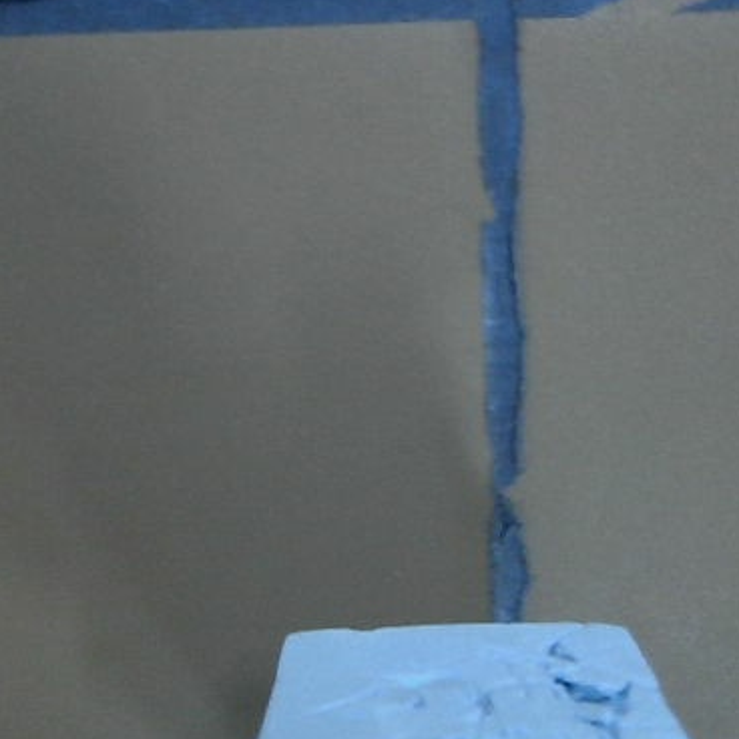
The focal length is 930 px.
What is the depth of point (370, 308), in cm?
19.9
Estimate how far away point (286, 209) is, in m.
0.20
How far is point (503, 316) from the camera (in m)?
0.20
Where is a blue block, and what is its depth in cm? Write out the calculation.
Position in the image: (440, 723)
Edge pixels: (264, 723), (677, 723)
Span in the image = 677 - 264 = 413 px
True span ≈ 5.5 cm
Depth = focal length · true span / span in the image = 930 · 5.5 / 413 = 12.4 cm
